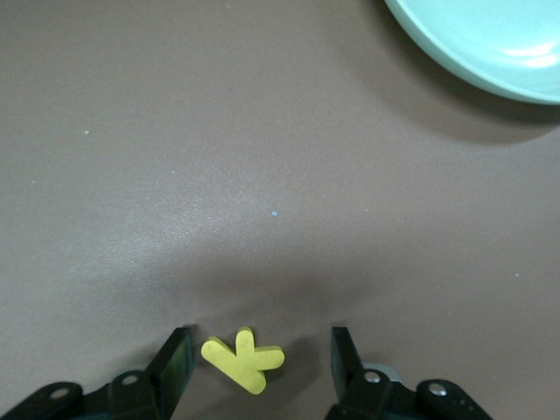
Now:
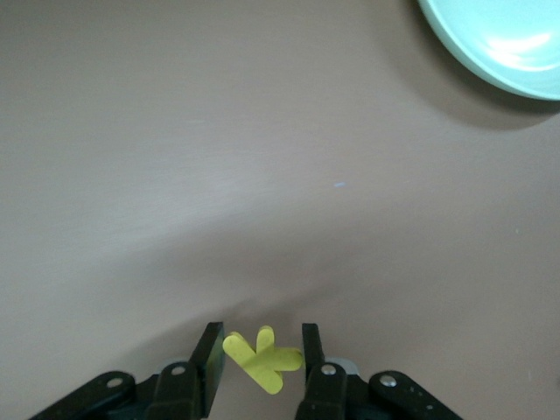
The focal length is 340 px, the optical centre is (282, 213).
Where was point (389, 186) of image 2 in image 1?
[347, 217]
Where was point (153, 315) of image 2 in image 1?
[20, 388]
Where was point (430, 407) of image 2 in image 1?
on the gripper
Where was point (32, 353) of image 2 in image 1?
out of view
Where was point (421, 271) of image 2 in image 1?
[390, 328]
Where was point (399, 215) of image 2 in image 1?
[360, 254]
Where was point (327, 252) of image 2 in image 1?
[263, 302]
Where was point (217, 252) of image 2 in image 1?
[115, 301]
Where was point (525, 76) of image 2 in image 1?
[518, 80]
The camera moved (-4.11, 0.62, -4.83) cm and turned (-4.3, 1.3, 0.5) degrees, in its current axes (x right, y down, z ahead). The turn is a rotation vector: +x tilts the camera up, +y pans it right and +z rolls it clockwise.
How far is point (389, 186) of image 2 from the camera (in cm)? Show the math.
Match in image 1: (347, 217)
Lens distortion: small
With the camera's turn undone = (347, 217) rotated by (4.3, -1.3, -0.5) degrees = (339, 191)
Parallax in x = 339 - 389 = -50 px
Pixels from centre = 339 - 282 = 57 px
Depth = (focal length · move right - pixels from centre · move ahead) / parallax = (340 · (-4.11) - 57 · (-4.83)) / (-50) = (-1397.4 - (-275.31)) / (-50) = -1122.09 / (-50) = 22.4 cm
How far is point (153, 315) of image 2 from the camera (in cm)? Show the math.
Match in image 1: (20, 388)
Lens distortion: small
With the camera's turn undone = (20, 388) rotated by (4.3, -1.3, -0.5) degrees = (18, 362)
Parallax in x = 18 - 153 = -135 px
Pixels from centre = 18 - 282 = -264 px
Depth = (focal length · move right - pixels from centre · move ahead) / parallax = (340 · (-4.11) - (-264) · (-4.83)) / (-135) = (-1397.4 - 1275.12) / (-135) = -2672.52 / (-135) = 19.8 cm
